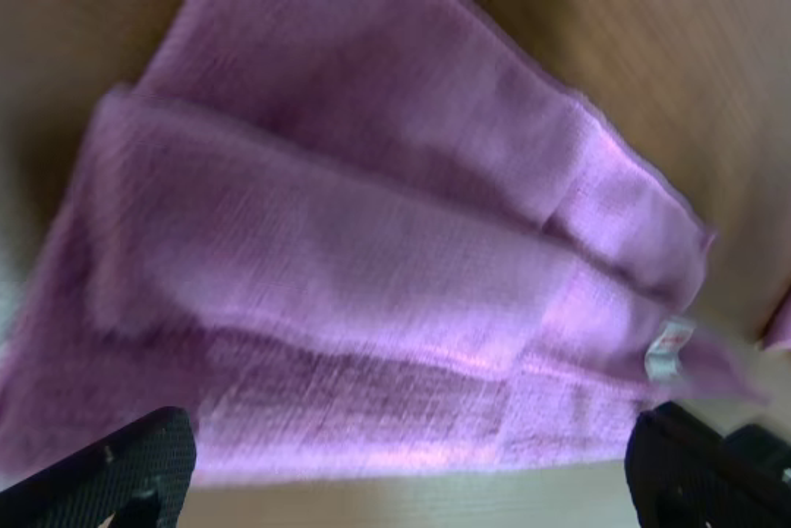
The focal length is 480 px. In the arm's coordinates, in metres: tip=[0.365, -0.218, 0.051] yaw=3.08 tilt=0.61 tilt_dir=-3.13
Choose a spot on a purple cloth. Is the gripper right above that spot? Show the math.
Purple cloth: at (369, 264)
Going straight down, the gripper lands at: (320, 350)
Error right in the image ~ 0.011 m
Error up in the image ~ 0.024 m
Image right, in the arm's axes = (cos(yaw), sin(yaw)) = (cos(3.08), sin(3.08)) = (-0.998, 0.062)
Image up, in the arm's axes = (-sin(yaw), cos(yaw)) = (-0.062, -0.998)
Move = error right * image right + error up * image up = 0.011 * (-0.998, 0.062) + 0.024 * (-0.062, -0.998) = (-0.012, -0.023) m
Goal = tip + move = (0.365, -0.218) + (-0.012, -0.023) = (0.353, -0.241) m
Distance to move = sqrt((-0.012)**2 + (-0.023)**2) = 0.026 m
Lined up (within 0.02 m)? 0.026 >= 0.02, so no
